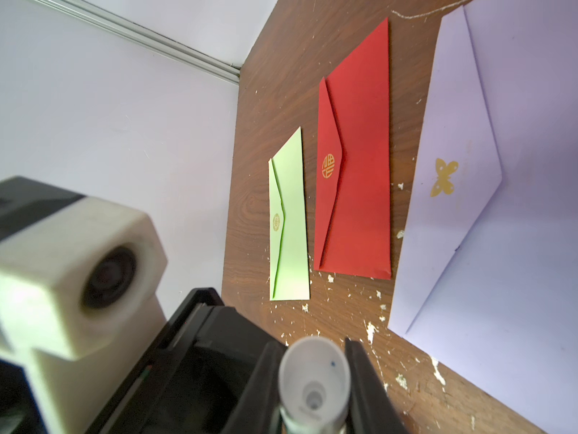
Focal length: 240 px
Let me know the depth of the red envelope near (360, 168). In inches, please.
10.5 inches.
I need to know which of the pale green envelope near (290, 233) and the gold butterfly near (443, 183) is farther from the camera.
The pale green envelope.
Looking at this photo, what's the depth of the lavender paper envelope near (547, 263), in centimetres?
12.9 centimetres.
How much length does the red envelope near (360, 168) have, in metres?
0.248 metres.
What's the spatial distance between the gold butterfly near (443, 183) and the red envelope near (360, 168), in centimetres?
9.8 centimetres.
